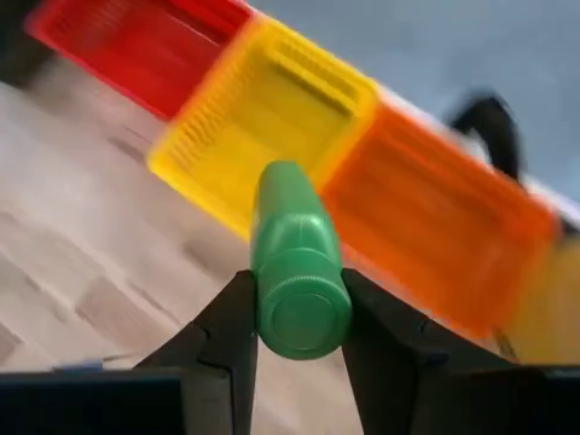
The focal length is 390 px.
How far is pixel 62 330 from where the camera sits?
312 millimetres

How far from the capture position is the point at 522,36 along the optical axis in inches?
44.42

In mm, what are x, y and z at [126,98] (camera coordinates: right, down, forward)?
(-149, -109, 346)

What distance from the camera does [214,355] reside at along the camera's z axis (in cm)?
6.1

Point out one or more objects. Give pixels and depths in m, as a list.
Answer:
- green bottle [295,268]: 0.089 m

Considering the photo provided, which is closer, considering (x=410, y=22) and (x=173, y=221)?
(x=173, y=221)

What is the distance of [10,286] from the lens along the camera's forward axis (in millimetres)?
317

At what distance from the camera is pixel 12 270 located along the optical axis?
0.32 metres

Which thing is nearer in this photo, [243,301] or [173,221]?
[243,301]

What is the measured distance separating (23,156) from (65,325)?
0.515 feet

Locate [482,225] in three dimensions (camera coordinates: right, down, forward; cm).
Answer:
(15.5, 0.6, 32.4)

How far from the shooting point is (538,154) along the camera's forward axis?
1070 mm

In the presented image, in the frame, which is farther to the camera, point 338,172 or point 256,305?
point 338,172

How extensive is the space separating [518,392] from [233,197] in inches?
11.88

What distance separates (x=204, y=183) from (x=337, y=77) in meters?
0.14

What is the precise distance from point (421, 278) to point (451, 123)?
0.14 m

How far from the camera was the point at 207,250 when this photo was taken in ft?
1.07

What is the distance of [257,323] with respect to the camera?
87 mm
